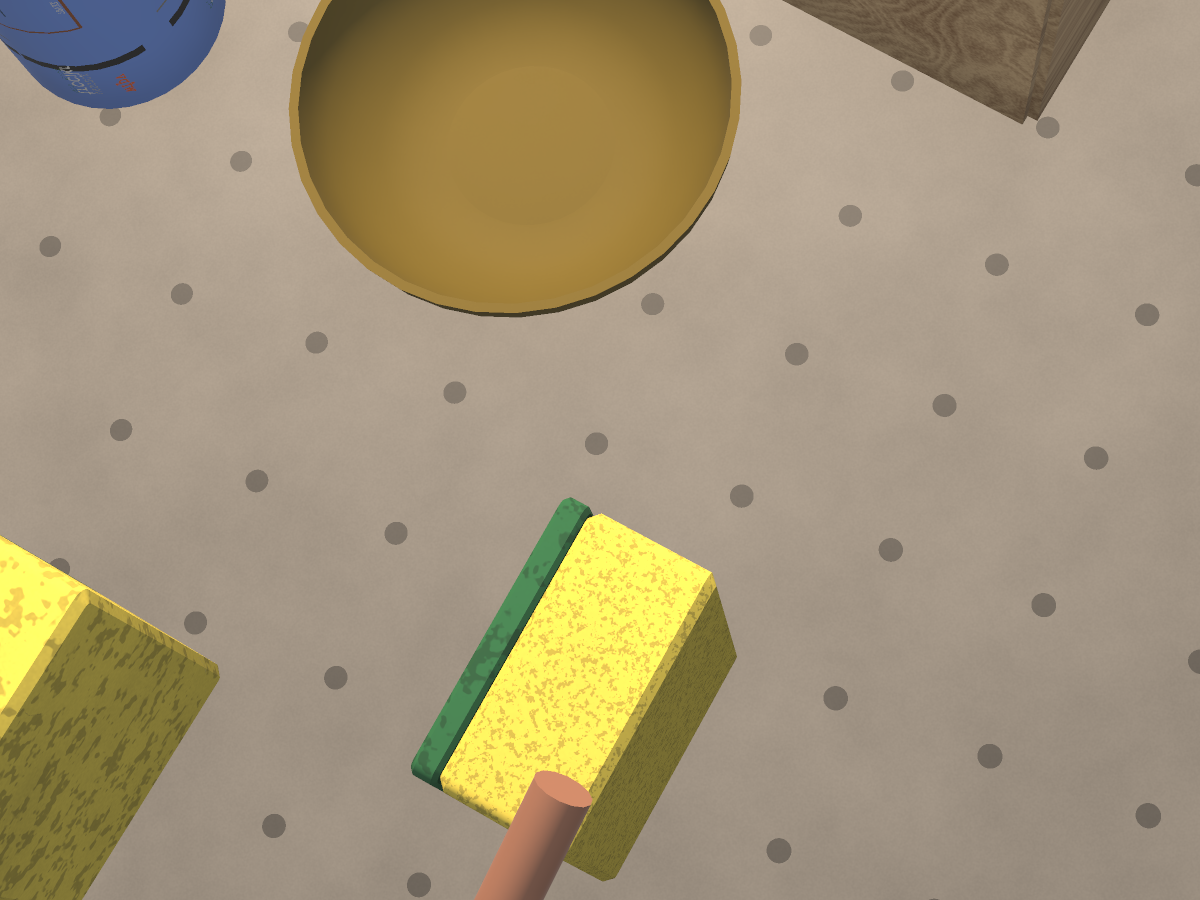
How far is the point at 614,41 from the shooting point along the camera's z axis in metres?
0.73

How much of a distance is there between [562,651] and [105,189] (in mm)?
377

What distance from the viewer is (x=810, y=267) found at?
0.72m

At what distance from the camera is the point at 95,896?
693 mm

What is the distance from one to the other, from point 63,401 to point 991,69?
1.037 ft

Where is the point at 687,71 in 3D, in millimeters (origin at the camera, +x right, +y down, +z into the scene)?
(28, -121, 719)

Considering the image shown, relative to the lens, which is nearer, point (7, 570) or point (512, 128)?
point (7, 570)

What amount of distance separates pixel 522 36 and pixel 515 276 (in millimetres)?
86

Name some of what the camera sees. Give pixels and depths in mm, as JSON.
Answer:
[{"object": "bowl", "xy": [513, 141], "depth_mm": 735}]

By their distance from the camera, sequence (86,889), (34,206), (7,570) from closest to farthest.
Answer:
1. (7,570)
2. (86,889)
3. (34,206)

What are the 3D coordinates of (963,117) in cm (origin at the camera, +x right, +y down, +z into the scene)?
(11.7, -10.7, 72.5)

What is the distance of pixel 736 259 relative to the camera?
72.1cm

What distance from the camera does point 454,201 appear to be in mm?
731

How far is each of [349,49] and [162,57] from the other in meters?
0.06

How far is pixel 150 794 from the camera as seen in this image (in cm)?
69.9

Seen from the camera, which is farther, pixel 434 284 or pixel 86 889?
pixel 434 284

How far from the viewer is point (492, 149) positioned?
73.5cm

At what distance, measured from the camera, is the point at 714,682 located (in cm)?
50.6
